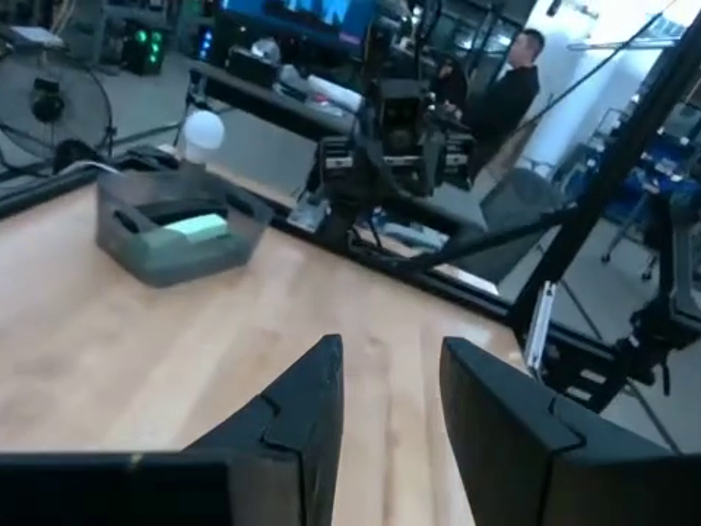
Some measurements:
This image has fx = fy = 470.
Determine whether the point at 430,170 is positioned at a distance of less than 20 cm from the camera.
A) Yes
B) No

B) No

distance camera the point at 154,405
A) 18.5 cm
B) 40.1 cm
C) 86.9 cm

B) 40.1 cm

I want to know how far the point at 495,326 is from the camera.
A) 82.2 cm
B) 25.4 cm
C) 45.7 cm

A) 82.2 cm

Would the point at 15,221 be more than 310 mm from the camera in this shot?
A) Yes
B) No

A) Yes

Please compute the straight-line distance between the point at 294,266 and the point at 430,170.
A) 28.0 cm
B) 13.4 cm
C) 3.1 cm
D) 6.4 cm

A) 28.0 cm

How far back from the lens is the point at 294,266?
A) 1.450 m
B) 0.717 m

B) 0.717 m

